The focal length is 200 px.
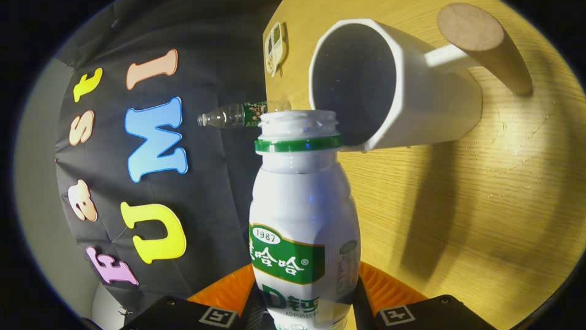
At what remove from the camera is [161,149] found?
27.49 inches

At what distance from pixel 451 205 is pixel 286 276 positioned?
130 mm

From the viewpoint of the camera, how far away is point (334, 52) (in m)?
0.088

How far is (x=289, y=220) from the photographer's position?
75 mm

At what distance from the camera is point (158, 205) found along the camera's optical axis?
67.9 cm

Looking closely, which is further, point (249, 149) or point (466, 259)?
point (249, 149)

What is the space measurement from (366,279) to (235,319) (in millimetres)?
81

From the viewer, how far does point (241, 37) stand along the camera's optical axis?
0.763m

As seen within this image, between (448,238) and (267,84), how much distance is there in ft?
2.368

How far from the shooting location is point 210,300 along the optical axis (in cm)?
7.5

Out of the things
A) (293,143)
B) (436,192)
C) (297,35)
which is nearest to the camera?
(293,143)

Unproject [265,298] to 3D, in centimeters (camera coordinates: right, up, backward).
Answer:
(-1.8, -8.6, -9.1)

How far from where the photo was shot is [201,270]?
2.295ft

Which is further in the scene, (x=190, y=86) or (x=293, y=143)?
(x=190, y=86)

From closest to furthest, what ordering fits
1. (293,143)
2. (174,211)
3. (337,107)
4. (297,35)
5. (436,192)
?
(293,143), (337,107), (436,192), (297,35), (174,211)

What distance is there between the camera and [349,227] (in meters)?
0.081

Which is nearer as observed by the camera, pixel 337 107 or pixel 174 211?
pixel 337 107

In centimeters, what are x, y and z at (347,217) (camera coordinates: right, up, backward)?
(2.3, -2.5, -8.1)

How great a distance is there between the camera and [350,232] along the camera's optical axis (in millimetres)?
82

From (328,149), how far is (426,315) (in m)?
0.093

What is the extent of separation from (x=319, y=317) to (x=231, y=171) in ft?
2.389

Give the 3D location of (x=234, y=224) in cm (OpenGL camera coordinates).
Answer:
(-23.9, -26.8, -75.3)

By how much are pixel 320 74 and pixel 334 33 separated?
1.14 inches
